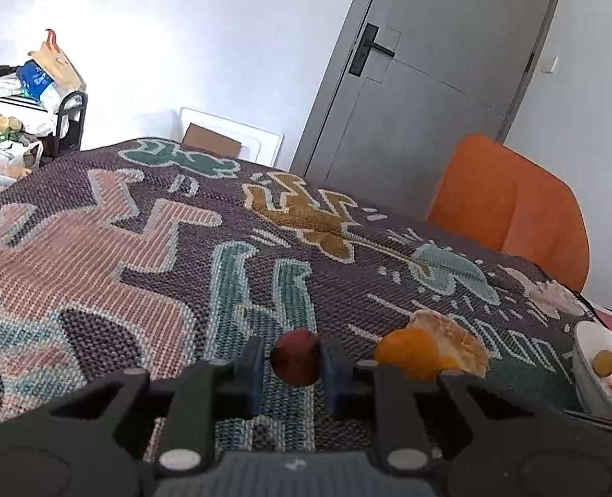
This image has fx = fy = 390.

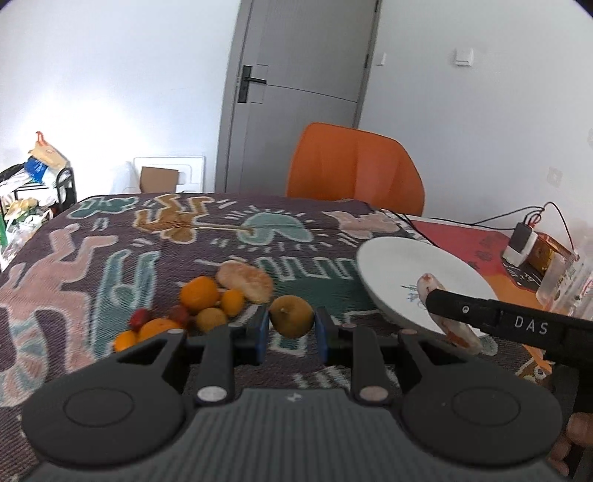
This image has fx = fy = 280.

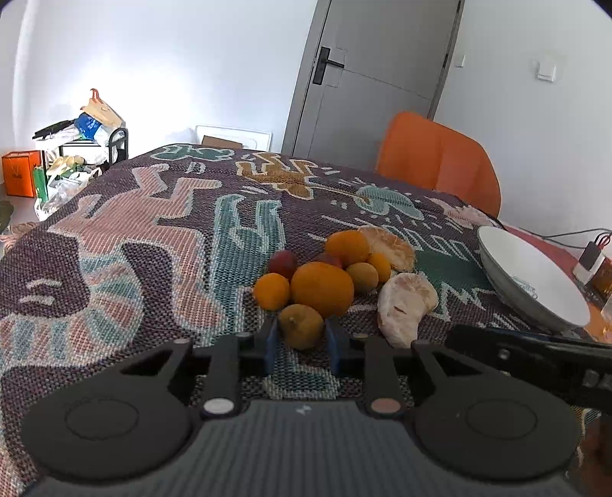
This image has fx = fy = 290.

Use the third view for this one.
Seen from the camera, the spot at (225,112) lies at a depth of 146.4 cm.
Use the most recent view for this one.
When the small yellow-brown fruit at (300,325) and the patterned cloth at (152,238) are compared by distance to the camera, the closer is the small yellow-brown fruit.
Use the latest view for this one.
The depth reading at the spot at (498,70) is 94.0 cm.
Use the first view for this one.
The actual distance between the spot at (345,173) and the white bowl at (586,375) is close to 153.0 cm.
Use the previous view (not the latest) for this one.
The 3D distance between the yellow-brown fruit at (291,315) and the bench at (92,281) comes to 24.6 cm.
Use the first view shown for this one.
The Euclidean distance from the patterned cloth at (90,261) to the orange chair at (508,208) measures 82.8 cm.
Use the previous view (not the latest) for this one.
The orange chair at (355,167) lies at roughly 84.7 cm from the camera.
